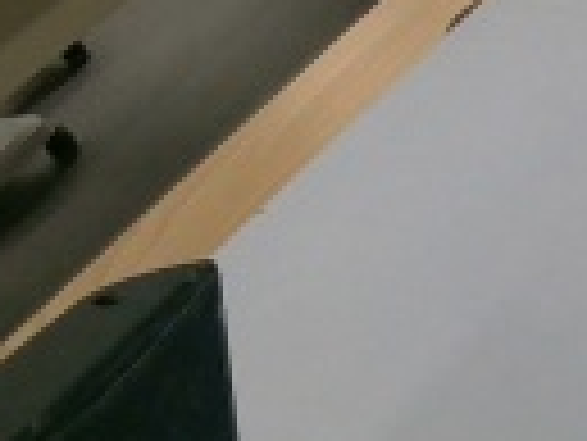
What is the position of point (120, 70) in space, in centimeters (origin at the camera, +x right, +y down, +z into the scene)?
(-32.3, -29.8, 213.3)

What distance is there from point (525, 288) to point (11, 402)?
25.9cm

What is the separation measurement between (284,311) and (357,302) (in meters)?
0.031

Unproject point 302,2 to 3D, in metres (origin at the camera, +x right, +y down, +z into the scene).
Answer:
(0.027, -0.417, 1.958)

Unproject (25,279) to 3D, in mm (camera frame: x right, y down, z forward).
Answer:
(-417, 98, 1782)

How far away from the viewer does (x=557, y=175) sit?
34.4 centimetres

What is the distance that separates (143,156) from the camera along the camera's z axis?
1.858 m

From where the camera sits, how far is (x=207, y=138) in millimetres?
1790

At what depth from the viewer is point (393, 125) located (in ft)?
1.366

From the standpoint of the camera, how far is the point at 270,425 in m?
0.339

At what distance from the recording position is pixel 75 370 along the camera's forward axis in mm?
81

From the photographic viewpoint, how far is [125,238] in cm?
50.3

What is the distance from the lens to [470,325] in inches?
12.59

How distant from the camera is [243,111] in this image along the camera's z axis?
1.794 metres
